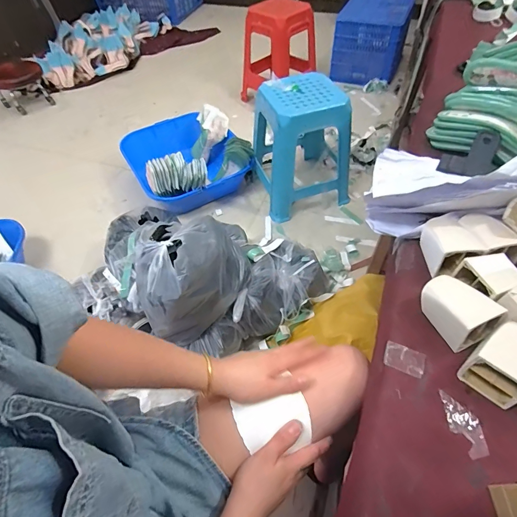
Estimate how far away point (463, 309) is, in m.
0.399
